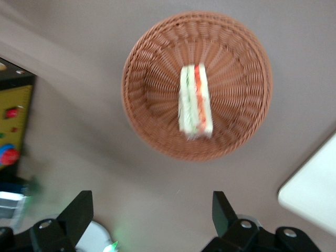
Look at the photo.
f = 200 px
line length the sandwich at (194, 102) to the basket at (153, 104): 5 inches.
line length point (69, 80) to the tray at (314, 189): 26 inches.
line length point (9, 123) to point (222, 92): 19 inches.
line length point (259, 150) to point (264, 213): 8 inches.
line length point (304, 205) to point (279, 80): 13 inches.
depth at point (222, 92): 17 inches.
